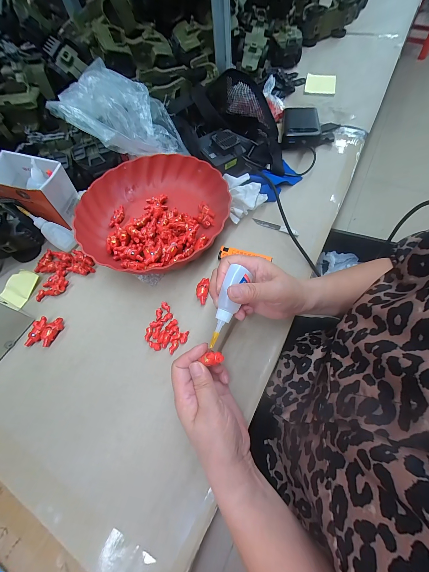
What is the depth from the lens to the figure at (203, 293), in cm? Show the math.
Edges: (203, 278), (201, 305)
True size parallel to the image plane ≈ 4.0 cm
Size in the image = sqrt((203 - 201)^2 + (305 - 278)^2) = 27 px
Focal length ≈ 230 px
Depth = focal length * true size / size in the image = 230 * 4.0 / 27 = 34.1 cm
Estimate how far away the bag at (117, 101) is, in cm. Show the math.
Edges: (73, 84), (188, 155)
True size parallel to the image plane ≈ 23.6 cm
Size in the image = sqrt((188 - 73)^2 + (155 - 84)^2) = 135 px
Depth = focal length * true size / size in the image = 230 * 23.6 / 135 = 40.2 cm
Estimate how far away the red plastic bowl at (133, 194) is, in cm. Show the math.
Edges: (74, 214), (229, 214)
True size parallel to the image plane ≈ 26.0 cm
Size in the image = 229 - 74 = 155 px
Depth = focal length * true size / size in the image = 230 * 26.0 / 155 = 38.6 cm
